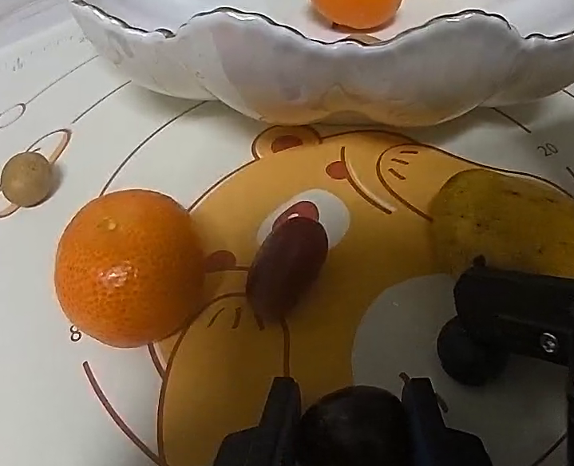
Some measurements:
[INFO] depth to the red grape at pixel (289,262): 0.141 metres
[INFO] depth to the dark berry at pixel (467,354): 0.122 metres
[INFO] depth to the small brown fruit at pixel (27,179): 0.178 metres
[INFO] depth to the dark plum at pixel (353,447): 0.101 metres
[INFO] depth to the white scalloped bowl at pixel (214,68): 0.142 metres
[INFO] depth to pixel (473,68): 0.130 metres
